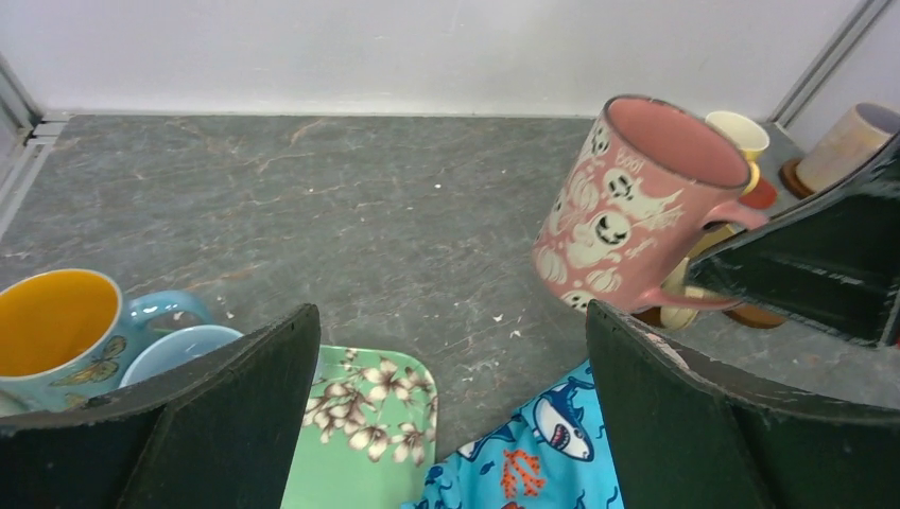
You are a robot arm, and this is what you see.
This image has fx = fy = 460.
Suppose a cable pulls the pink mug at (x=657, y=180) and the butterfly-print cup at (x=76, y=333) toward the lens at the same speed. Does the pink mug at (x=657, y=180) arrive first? Yes.
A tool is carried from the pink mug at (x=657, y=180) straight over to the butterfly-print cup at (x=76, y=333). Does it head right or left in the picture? Left.
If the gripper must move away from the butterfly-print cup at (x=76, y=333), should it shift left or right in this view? Right.
